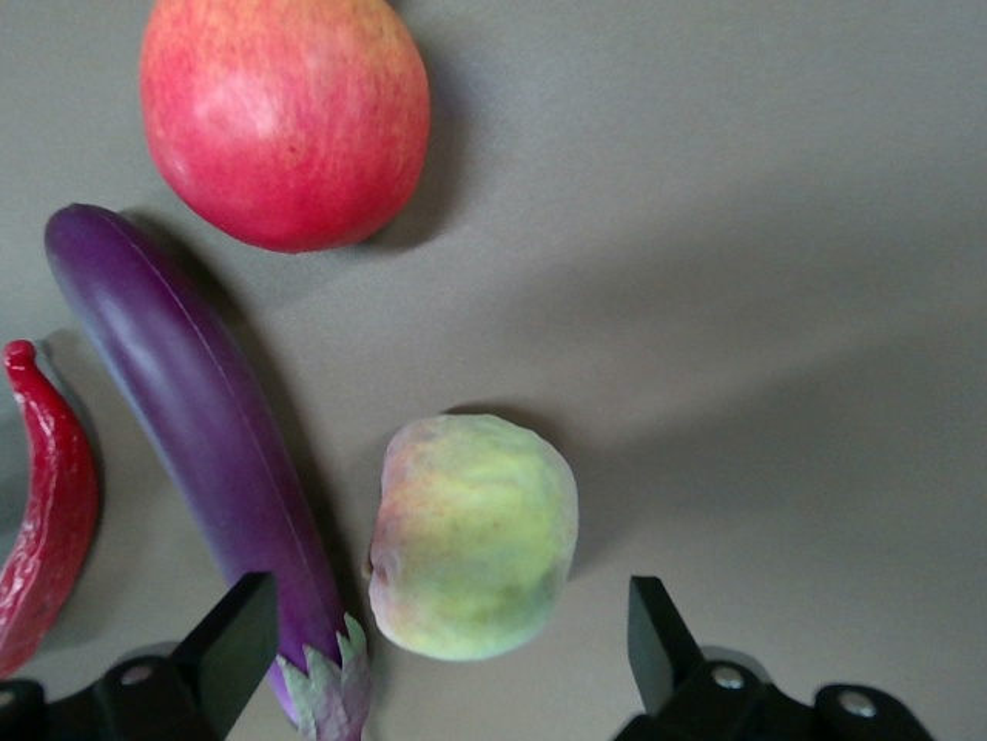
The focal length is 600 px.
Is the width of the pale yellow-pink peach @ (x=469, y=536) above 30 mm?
yes
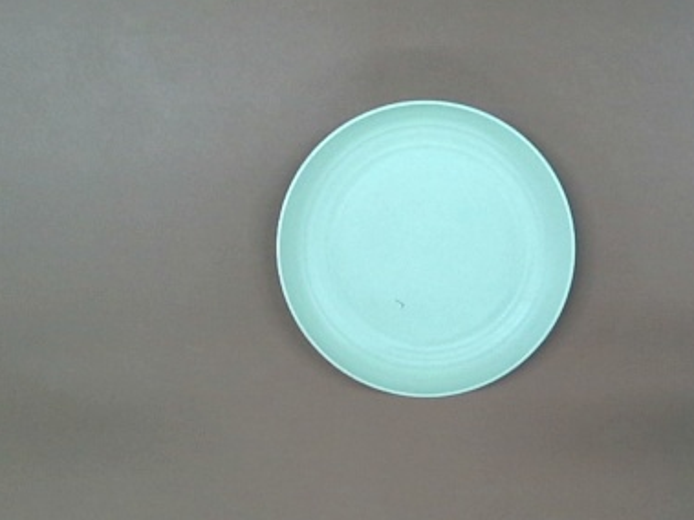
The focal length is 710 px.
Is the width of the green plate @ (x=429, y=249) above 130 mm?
yes
